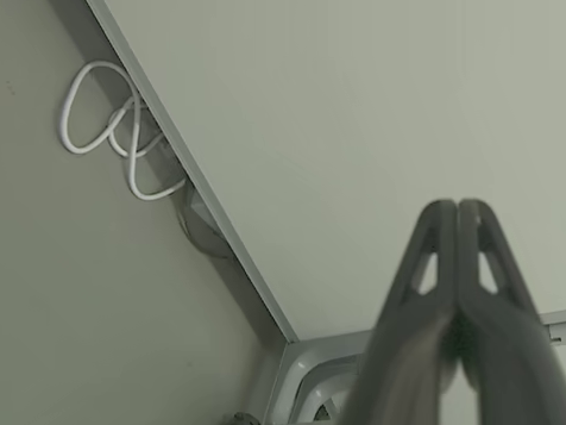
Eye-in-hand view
Estimate how far the surface at [5, 416] lies from the surface at [173, 231] in the physical scene. Roughly is fine. 0.33 m.
How far does the surface at [288, 123] sit from the surface at [30, 100]? Roughly is fine. 0.28 m.
Can you tell how far the surface at [5, 416] is from the camera? Roughly is fine. 0.66 m.
Is it the case that the surface at [200, 349] is closer to the camera than the surface at [329, 43]? True or false? False.
Estimate the camera's range to the surface at [71, 401]. Roughly is fine. 0.73 m.
Distance of the surface at [71, 401] relative to the surface at [329, 43]? Roughly is fine. 0.49 m.
In this image, is the surface at [288, 123] over 0.49 m away from the camera? True or false? True.
How far is the surface at [30, 100] from me, looking through this camera? Roughly is fine. 0.76 m.
